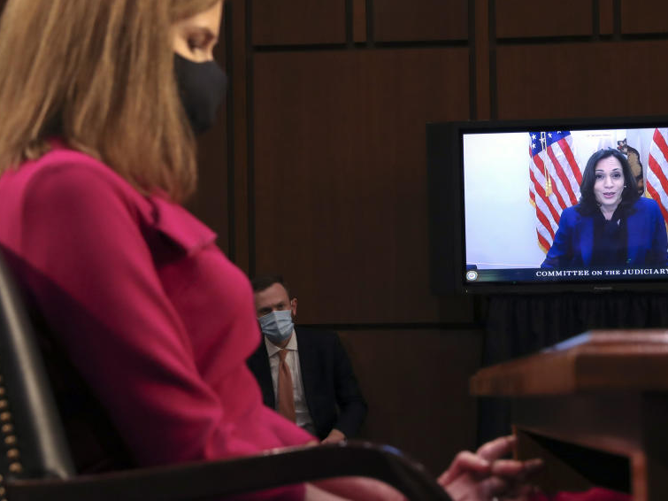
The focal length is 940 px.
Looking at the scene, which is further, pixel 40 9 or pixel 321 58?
pixel 321 58

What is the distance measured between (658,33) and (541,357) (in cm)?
443

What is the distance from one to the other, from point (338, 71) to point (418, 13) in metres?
0.50

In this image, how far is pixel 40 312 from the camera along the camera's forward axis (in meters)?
0.85

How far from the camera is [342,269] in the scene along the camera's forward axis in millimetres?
4786

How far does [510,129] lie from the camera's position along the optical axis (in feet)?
14.2

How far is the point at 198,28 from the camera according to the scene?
3.36ft

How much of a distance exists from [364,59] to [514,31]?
2.53ft

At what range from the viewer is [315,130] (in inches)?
190

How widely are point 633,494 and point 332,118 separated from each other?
4353mm

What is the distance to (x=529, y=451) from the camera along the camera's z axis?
122 centimetres

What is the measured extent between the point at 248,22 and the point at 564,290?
6.89 ft

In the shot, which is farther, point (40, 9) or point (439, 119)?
point (439, 119)

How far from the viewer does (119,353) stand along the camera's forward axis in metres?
0.80

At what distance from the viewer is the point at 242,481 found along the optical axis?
2.47 feet

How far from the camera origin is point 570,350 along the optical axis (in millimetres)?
532

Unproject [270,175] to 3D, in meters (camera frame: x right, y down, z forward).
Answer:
(-0.33, -0.38, 4.82)

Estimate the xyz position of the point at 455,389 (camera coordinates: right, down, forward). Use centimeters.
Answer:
(61, 70, 468)

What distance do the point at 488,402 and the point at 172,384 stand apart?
3.67 m

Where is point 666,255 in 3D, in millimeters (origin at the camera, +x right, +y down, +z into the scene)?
(1526, 22, 4247)
